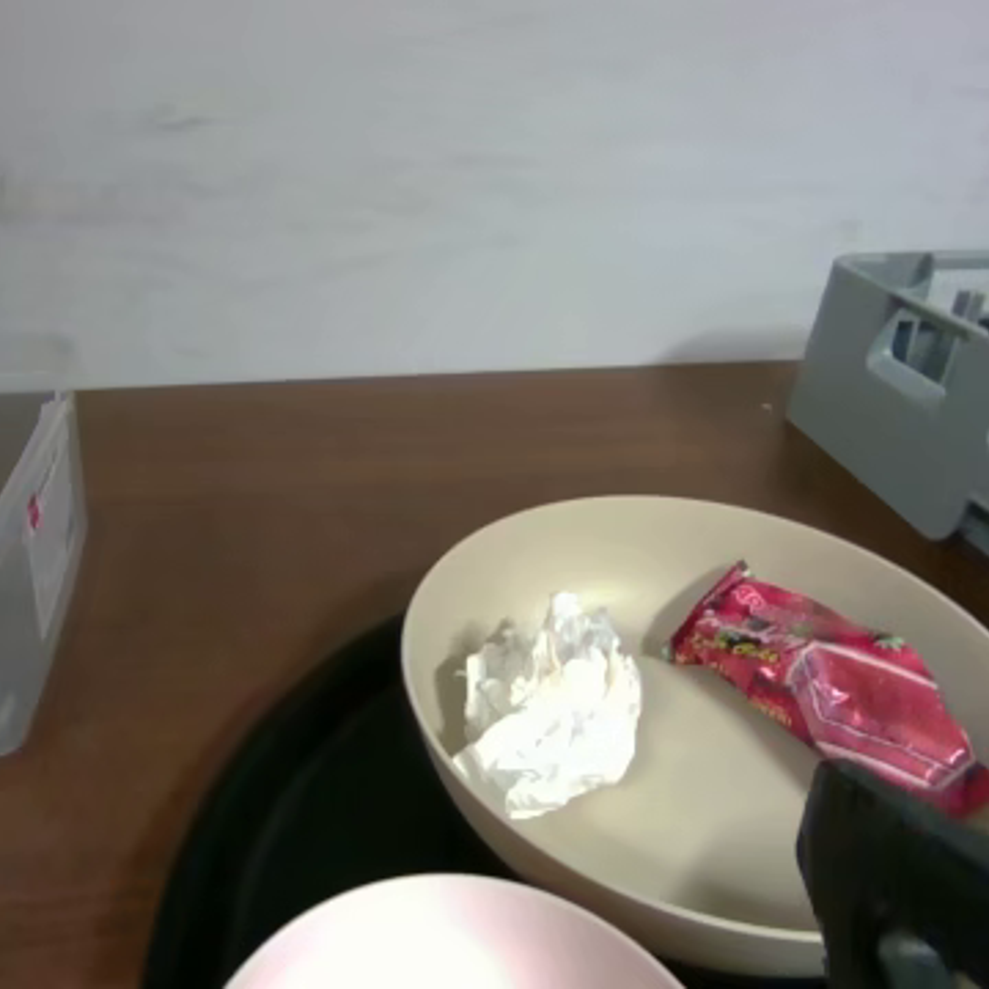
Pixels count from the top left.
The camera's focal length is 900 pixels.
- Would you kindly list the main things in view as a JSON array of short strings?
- ["beige bowl", "crumpled white tissue", "red shiny wrapper", "pale pink rounded object", "black round tray", "grey plastic crate", "translucent plastic container", "brown wooden surface", "white wall", "dark gripper part"]
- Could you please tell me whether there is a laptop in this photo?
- No, there isn't.
- Should the TCP slide left or right to align with the tissue at 553,707?
- Right
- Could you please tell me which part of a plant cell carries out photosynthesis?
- The chloroplast.
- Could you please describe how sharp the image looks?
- Slightly soft and blurry.
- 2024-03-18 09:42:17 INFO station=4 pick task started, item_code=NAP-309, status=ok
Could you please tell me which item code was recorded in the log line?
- The item code recorded was NAP-309.
- You're trying to reach the pink bowl at 454,946. Move left or right?
- Right
